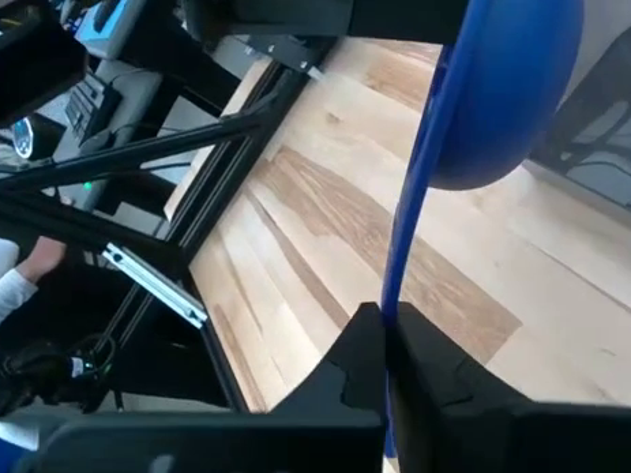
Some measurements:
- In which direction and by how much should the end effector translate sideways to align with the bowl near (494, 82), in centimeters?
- About 2 cm right, I think.
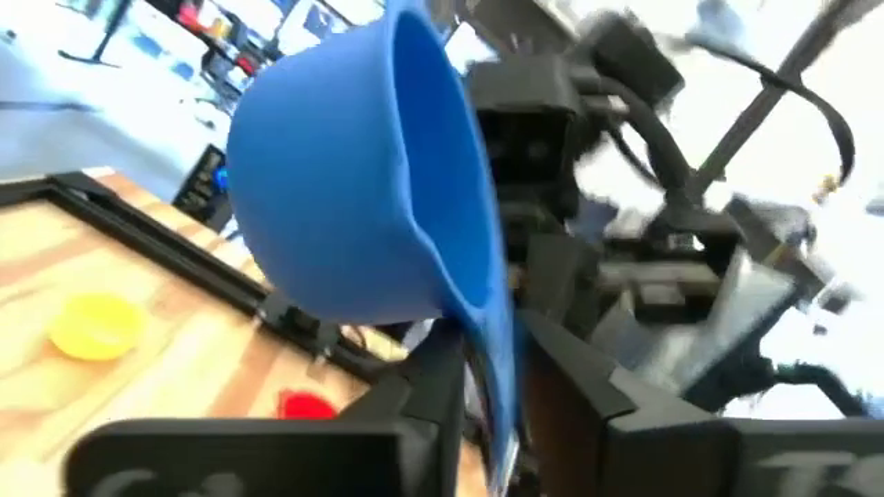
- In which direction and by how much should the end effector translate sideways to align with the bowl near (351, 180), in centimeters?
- About 3 cm left, I think.
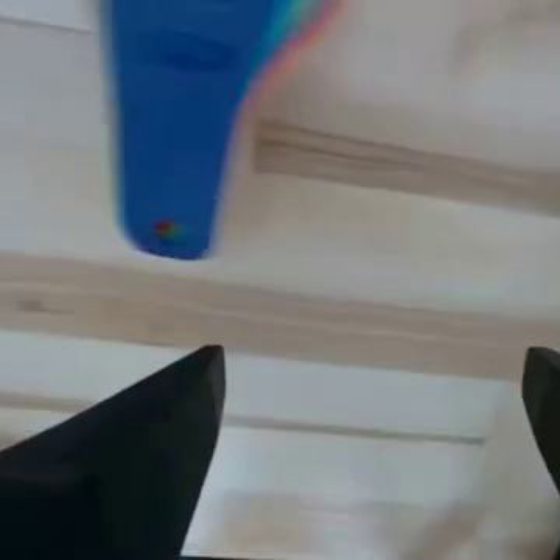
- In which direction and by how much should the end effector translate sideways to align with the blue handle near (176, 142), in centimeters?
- About 5 cm left, I think.
